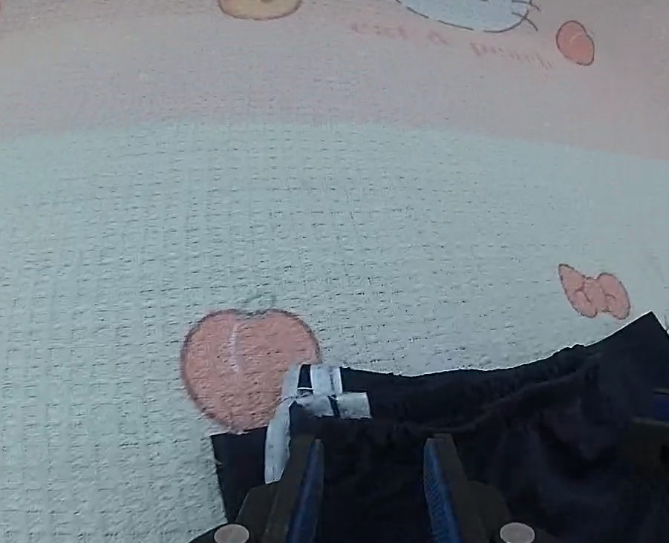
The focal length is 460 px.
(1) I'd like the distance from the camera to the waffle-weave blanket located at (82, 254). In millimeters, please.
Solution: 170 millimeters.
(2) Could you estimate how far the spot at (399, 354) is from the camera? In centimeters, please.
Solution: 17 centimeters.
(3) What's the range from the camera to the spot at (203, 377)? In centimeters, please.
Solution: 15 centimeters.
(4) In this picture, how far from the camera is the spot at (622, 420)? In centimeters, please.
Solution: 16 centimeters.
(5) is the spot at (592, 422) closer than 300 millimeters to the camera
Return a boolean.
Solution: True
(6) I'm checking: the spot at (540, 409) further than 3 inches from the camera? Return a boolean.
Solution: True
